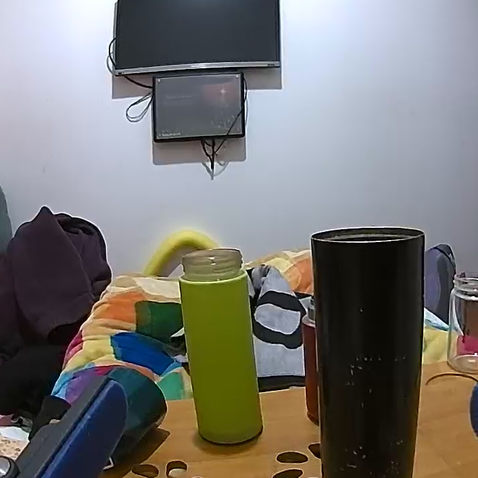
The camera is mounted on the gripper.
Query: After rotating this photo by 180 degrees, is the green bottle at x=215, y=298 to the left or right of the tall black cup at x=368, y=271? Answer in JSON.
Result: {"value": "right"}
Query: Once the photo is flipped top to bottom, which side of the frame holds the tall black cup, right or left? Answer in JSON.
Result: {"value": "right"}
